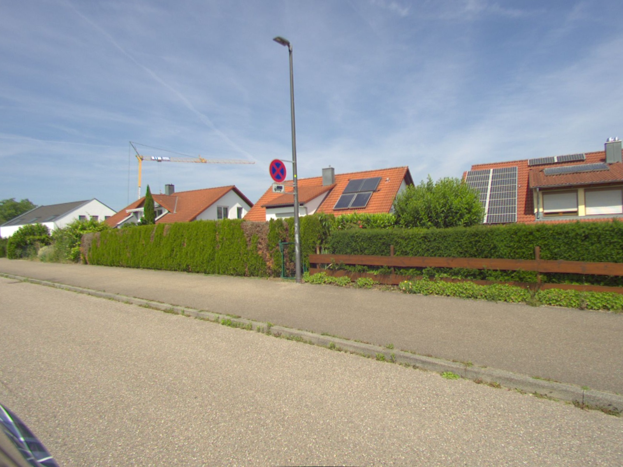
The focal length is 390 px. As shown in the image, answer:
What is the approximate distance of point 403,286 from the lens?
26.9 feet

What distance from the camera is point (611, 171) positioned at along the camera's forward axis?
1893cm

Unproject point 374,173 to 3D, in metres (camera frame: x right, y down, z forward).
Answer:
(4.83, -4.43, 29.55)

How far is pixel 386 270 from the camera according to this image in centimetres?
870

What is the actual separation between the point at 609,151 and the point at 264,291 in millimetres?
22149

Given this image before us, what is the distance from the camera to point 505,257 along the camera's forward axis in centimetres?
715

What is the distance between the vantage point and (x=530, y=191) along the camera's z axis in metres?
21.4

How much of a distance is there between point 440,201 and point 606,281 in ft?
13.9

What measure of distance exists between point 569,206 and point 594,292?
15099mm

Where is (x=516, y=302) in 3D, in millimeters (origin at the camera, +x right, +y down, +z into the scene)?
(3520, 1161, 6597)

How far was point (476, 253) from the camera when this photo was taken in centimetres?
749

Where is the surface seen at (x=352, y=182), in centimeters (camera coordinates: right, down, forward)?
(310, -371, 2907)

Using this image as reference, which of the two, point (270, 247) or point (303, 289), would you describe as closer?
point (303, 289)

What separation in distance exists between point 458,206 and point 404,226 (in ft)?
4.95

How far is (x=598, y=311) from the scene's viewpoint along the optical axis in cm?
582

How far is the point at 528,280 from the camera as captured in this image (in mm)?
6830

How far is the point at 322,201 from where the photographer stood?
28.2 meters

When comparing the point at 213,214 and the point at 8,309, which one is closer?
the point at 8,309

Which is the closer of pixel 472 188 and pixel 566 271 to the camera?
pixel 566 271

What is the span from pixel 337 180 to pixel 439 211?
21.2 meters

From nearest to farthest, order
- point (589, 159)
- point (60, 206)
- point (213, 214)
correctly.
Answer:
point (589, 159), point (213, 214), point (60, 206)

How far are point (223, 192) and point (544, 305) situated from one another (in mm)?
33419

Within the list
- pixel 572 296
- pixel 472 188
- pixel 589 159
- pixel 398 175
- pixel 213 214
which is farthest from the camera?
pixel 213 214
